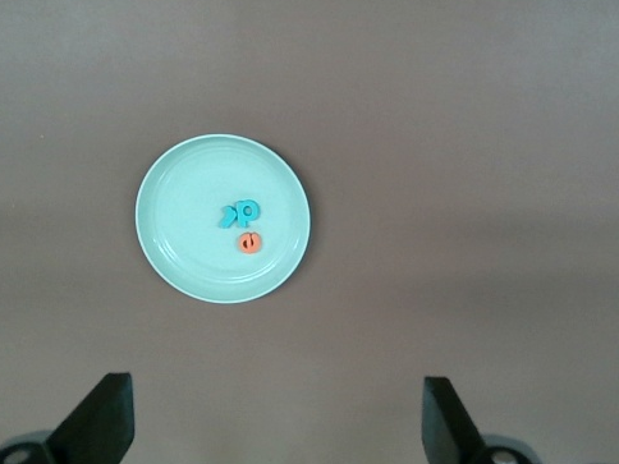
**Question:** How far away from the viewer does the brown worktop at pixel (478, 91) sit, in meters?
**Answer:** roughly 0.545 m

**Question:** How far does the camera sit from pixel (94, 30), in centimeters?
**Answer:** roughly 53.3 cm

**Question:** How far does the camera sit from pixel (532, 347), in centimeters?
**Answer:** roughly 62.7 cm

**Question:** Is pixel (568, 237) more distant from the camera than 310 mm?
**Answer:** yes

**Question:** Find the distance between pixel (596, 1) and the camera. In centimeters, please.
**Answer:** roughly 51.8 cm

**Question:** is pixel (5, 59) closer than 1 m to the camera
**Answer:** yes

